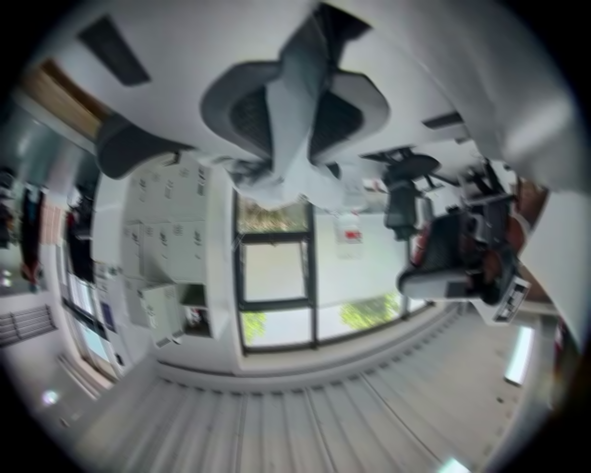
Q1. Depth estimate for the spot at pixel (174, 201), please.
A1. approx. 2.9 feet

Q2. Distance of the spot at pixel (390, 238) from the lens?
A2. approx. 6.9 feet

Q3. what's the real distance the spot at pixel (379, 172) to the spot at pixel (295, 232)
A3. approx. 4.8 feet

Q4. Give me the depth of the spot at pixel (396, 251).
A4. approx. 6.9 feet

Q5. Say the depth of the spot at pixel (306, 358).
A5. approx. 4.9 feet

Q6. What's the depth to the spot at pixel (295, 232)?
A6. approx. 6.2 feet

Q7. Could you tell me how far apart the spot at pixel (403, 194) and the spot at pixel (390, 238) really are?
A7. approx. 3.0 feet

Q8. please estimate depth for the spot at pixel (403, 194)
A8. approx. 4.7 feet

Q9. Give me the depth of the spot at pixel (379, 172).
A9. approx. 5.5 feet

